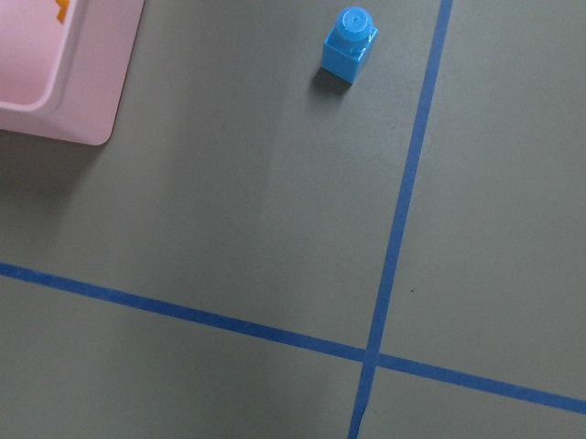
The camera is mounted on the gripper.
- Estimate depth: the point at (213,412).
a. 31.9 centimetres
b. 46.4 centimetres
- a
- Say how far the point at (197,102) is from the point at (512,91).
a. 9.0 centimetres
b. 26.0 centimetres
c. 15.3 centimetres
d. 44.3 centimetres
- b
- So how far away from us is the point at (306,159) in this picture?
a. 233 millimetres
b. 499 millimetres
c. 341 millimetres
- c
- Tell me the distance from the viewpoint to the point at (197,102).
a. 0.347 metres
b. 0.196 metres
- a
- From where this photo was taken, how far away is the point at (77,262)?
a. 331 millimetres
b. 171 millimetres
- a
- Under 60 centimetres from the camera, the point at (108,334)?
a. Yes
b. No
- a
